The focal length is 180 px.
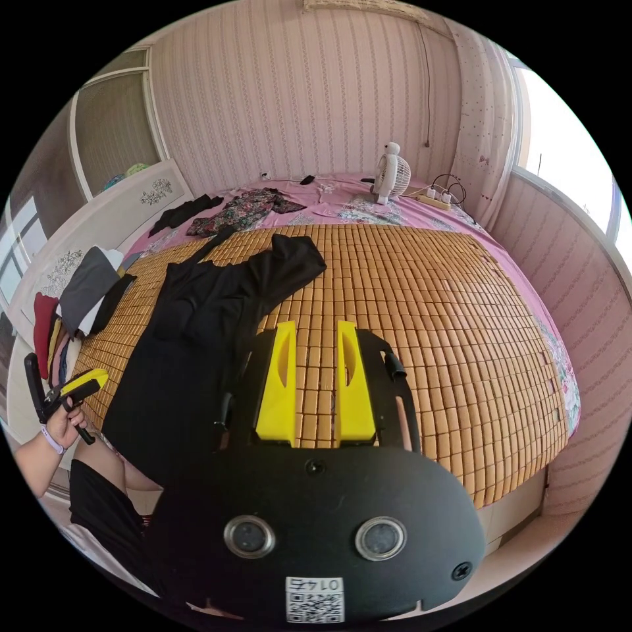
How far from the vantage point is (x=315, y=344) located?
329mm

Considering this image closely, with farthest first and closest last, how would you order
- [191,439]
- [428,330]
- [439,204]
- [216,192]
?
[216,192] > [439,204] > [428,330] > [191,439]

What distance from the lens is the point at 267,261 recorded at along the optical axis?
1.538ft

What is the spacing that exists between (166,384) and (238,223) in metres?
0.668

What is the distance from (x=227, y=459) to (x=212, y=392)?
0.967 feet

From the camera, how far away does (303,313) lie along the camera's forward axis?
14.84 inches

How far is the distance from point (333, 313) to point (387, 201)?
771 mm

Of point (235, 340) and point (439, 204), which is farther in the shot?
point (439, 204)

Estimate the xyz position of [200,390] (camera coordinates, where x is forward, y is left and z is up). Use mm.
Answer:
(282, 211, -124)

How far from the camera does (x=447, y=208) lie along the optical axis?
2.323 feet

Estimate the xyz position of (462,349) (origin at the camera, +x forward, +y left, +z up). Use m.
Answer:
(0.291, -0.288, -0.055)

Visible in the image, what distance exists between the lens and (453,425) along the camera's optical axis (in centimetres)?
21.6

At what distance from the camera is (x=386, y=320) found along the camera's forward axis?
35.0 cm

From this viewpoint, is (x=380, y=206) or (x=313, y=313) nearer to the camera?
(x=313, y=313)

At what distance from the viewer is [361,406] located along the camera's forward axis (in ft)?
0.217

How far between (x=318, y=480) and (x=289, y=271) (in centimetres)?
44.3

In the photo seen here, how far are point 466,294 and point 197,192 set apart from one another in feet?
7.374

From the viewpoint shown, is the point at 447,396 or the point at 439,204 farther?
the point at 439,204

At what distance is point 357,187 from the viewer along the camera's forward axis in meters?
0.925

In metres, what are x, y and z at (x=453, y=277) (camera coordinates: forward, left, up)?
(0.411, -0.375, 0.121)

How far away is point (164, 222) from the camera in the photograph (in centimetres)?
95.4

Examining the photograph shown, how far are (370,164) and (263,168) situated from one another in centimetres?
93.8

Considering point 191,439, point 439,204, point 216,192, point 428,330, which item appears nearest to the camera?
point 191,439
